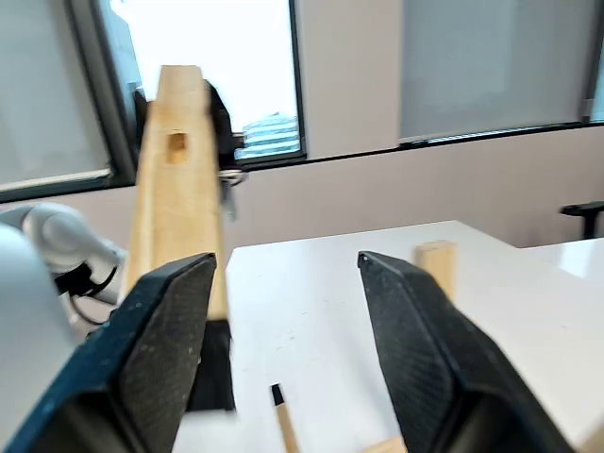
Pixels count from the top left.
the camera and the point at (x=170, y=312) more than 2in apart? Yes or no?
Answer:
yes
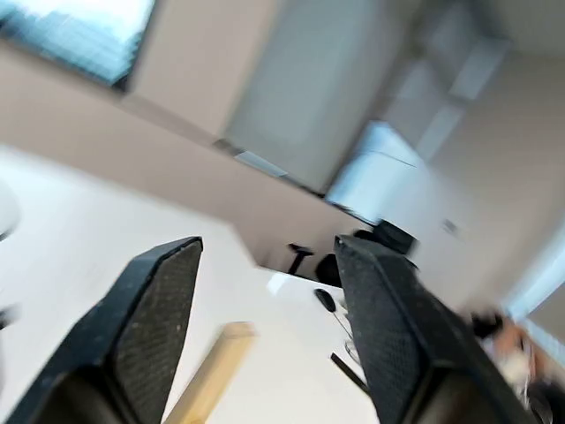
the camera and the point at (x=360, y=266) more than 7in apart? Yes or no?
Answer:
no
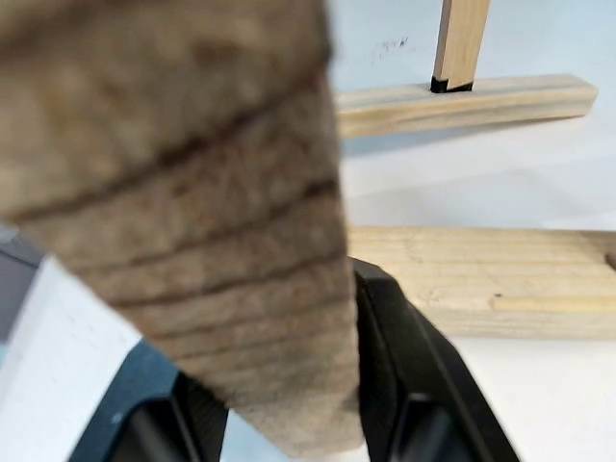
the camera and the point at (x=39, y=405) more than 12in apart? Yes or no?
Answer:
no
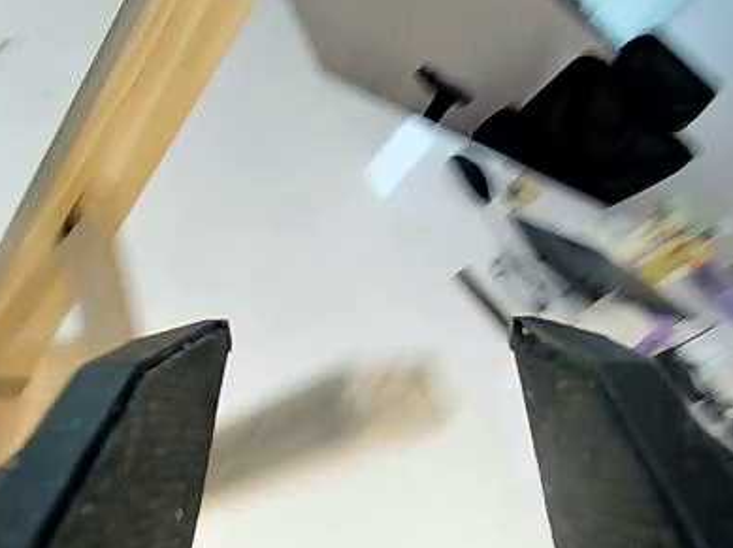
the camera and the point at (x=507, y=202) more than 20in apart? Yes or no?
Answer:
yes
